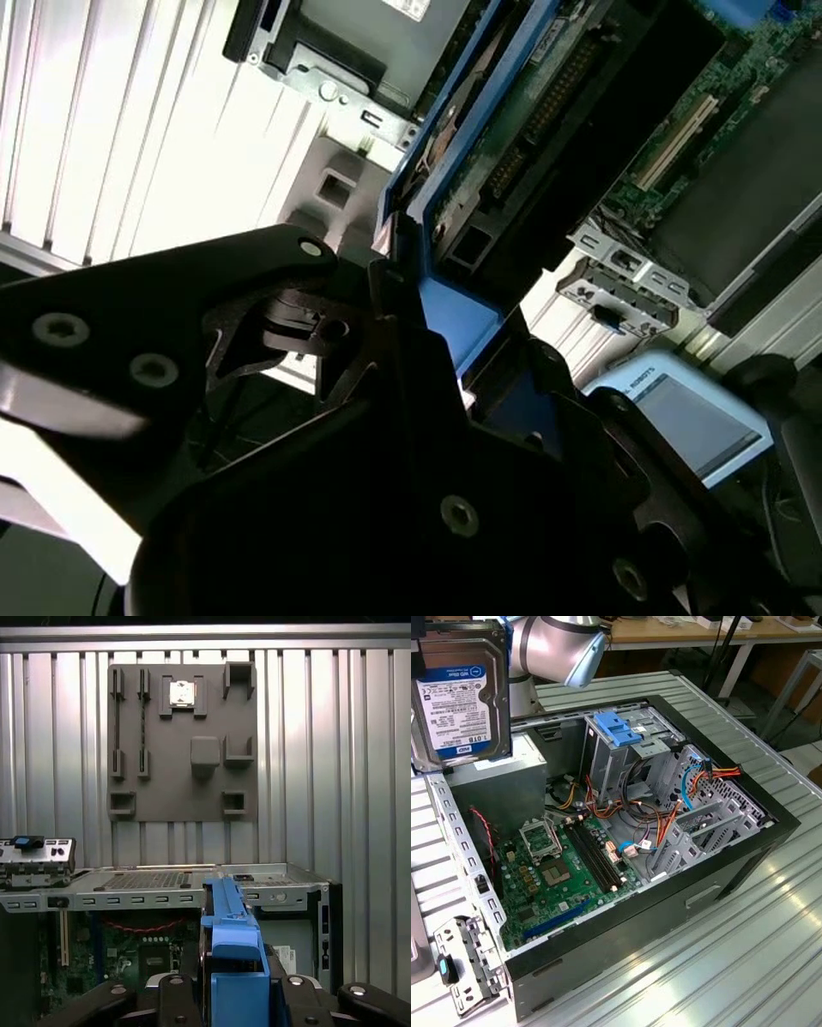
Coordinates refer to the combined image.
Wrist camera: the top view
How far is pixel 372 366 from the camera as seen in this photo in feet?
0.315

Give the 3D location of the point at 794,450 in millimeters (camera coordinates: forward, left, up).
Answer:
(505, -387, -147)

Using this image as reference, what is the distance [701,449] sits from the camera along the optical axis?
590mm

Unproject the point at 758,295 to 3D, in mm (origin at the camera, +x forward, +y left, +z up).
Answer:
(321, -223, 7)

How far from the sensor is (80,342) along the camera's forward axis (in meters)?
0.067

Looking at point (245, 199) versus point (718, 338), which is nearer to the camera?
point (245, 199)

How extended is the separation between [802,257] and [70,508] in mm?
377

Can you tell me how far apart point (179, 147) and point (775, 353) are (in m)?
0.645

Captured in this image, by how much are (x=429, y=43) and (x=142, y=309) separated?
24.2 cm

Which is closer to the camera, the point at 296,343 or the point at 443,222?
the point at 296,343

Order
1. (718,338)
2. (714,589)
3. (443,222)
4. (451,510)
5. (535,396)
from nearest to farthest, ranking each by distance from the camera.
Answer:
(451,510) → (714,589) → (535,396) → (443,222) → (718,338)

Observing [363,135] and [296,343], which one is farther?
[363,135]

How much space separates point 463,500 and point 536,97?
94 mm

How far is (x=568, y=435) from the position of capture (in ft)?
0.316

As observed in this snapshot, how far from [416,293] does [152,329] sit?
0.190 ft

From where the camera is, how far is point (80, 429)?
0.065 metres

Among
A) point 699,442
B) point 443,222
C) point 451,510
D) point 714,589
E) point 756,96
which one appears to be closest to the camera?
point 451,510

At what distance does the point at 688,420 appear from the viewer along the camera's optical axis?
0.566 metres

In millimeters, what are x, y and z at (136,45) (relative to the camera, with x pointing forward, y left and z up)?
(412, 223, 213)

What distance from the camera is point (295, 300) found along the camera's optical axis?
10.5cm

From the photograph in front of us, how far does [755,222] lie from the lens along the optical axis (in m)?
0.333

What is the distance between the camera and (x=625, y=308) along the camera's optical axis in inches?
14.76

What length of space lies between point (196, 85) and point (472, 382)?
40.6cm
